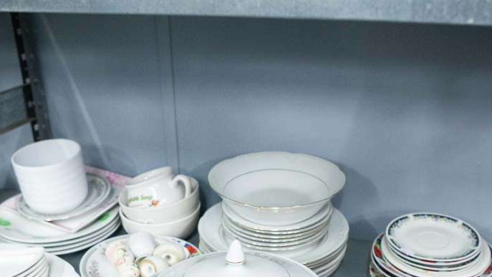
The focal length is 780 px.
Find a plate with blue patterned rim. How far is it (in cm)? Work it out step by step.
Position in the image: (433, 237)
Edge pixels: (385, 231), (480, 244)
Size in the image = √((480 − 385)² + (244 − 231)²) = 96 px
Real size ≈ 15.7 cm
Depth = focal length × real size ÷ size in the image = 780 × 15.7 ÷ 96 = 127.6 cm
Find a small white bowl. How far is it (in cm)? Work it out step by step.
Position in the image: (276, 186)
Edge pixels: (210, 184), (342, 186)
Size in the image = √((342 − 210)² + (186 − 184)²) = 132 px
Real size ≈ 22.2 cm
Depth = focal length × real size ÷ size in the image = 780 × 22.2 ÷ 132 = 131.2 cm
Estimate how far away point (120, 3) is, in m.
0.97
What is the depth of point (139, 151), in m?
1.49
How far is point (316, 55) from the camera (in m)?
1.29
